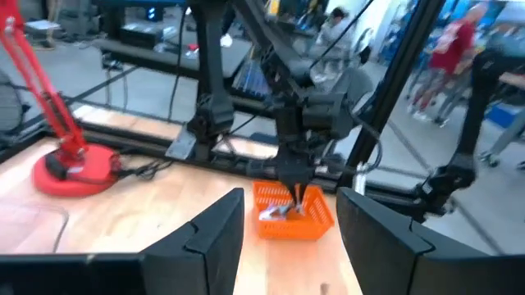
### After going 600 mm forward, am I still short of the orange basket at column 307, row 226?
no

### I need to line up with the orange basket at column 307, row 226. How far sideways?
My estimate is 68 mm to the right.

### Based on the wrist camera, what up or down move of the end effector aligns it with the orange basket at column 307, row 226?
It's 247 mm down.

